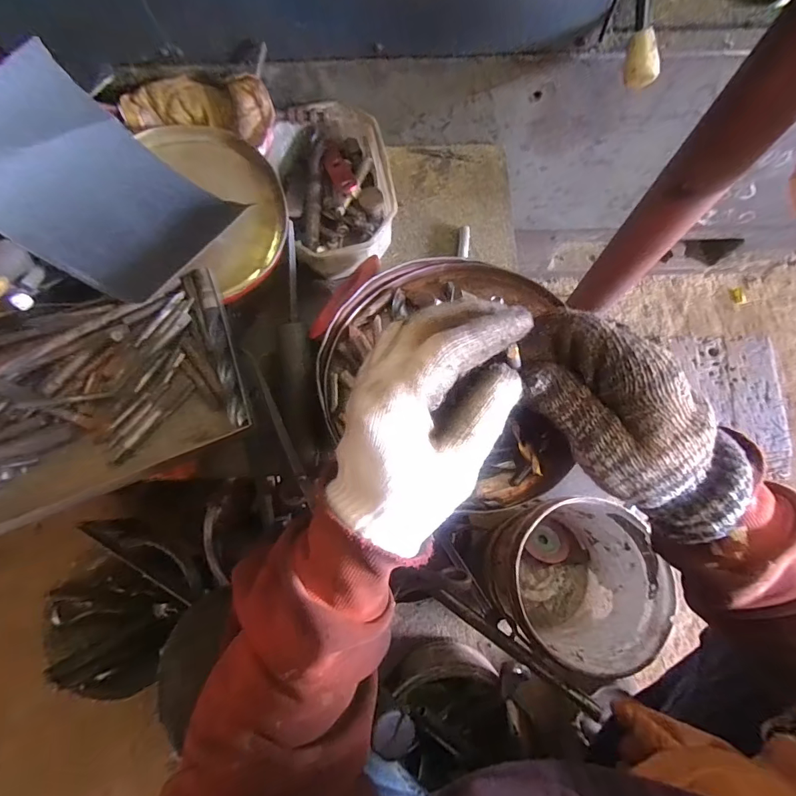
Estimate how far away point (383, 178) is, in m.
0.411
